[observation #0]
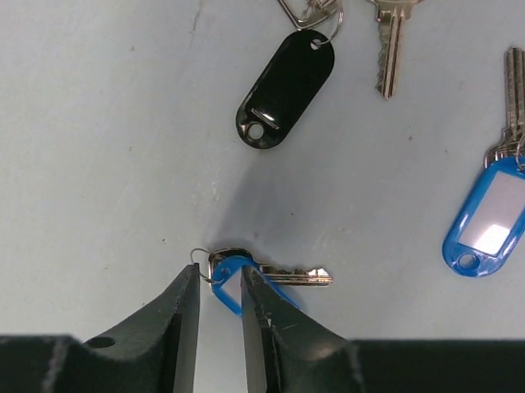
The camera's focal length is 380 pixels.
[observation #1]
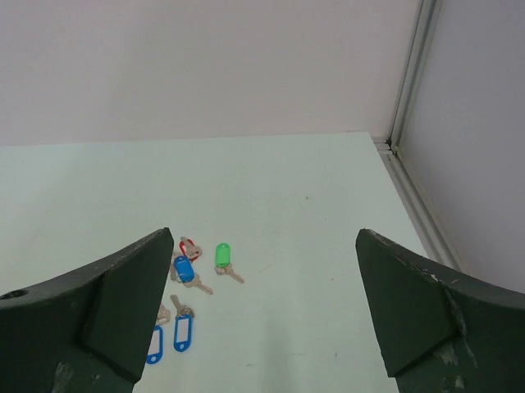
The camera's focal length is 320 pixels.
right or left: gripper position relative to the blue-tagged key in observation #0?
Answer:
left
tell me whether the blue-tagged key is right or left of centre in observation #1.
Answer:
left
